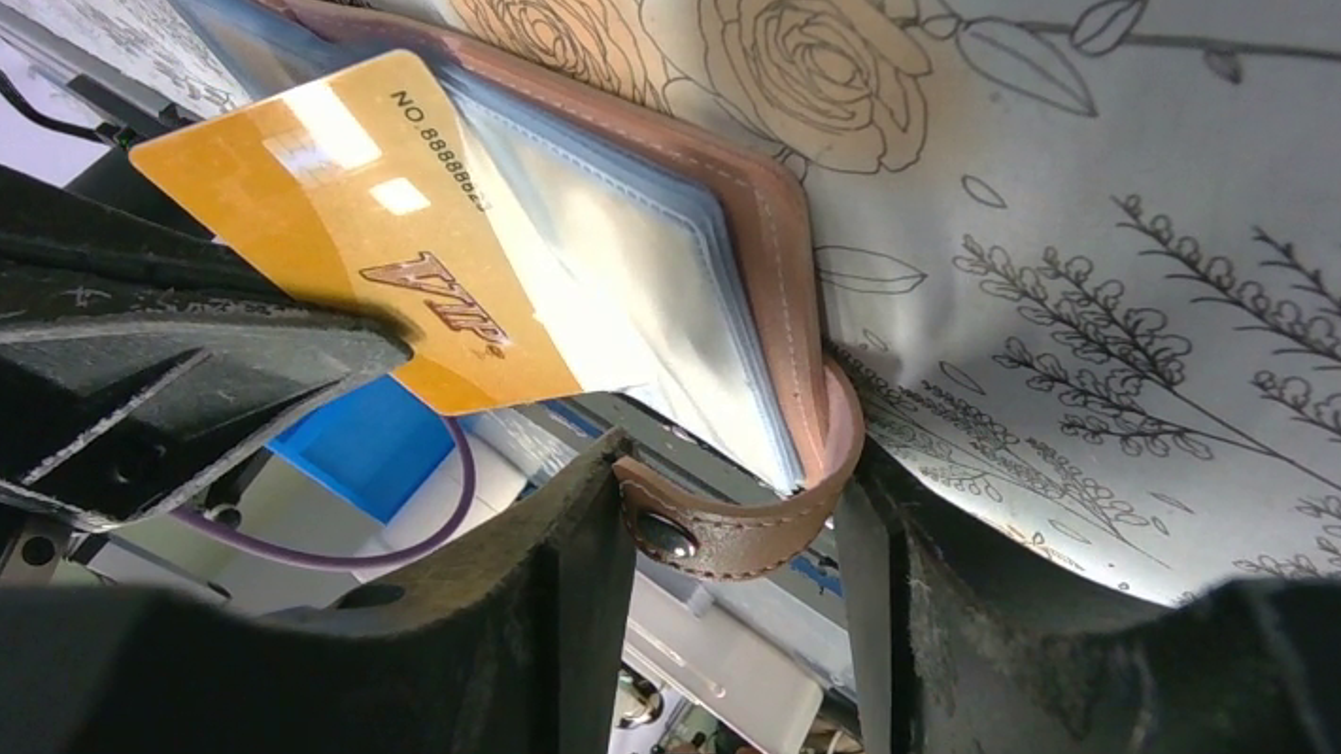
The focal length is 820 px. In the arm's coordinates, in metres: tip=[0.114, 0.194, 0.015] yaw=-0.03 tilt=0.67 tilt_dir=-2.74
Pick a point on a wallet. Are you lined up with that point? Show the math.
Wallet: pixel (752, 537)
Where the gripper would land if lowered vertically: (742, 429)
Gap right in the image ≈ 0.015 m
Gap up in the image ≈ 0.024 m (as if seen from straight overhead; perspective puts the point's pixel below the landing spot)
Image right, in the arm's axes = (cos(yaw), sin(yaw)) = (cos(-0.03), sin(-0.03)) = (1.000, -0.030)
Image up, in the arm's axes = (-sin(yaw), cos(yaw)) = (0.030, 1.000)
Move = gap right × image right + gap up × image up = 0.015 × (1.000, -0.030) + 0.024 × (0.030, 1.000) = (0.016, 0.024) m
New position = tip + move = (0.114, 0.194) + (0.016, 0.024) = (0.130, 0.218) m
Distance to move = √(0.016² + 0.024²) = 0.029 m
Lined up (within 0.02 m)? 0.029 ≥ 0.02, so no
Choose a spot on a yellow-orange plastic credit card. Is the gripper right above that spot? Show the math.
Yellow-orange plastic credit card: pixel (323, 178)
Where the gripper would land if lowered vertically: (742, 429)
Gap right in the image ≈ -0.076 m
Gap up in the image ≈ 0.032 m
Image right, in the arm's axes = (cos(yaw), sin(yaw)) = (cos(-0.03), sin(-0.03)) = (1.000, -0.030)
Image up, in the arm's axes = (-sin(yaw), cos(yaw)) = (0.030, 1.000)
Move = gap right × image right + gap up × image up = -0.076 × (1.000, -0.030) + 0.032 × (0.030, 1.000) = (-0.075, 0.034) m
New position = tip + move = (0.114, 0.194) + (-0.075, 0.034) = (0.039, 0.228) m
Distance to move = √((-0.075)² + 0.034²) = 0.082 m
Lined up (within 0.02 m)? 0.082 ≥ 0.02, so no
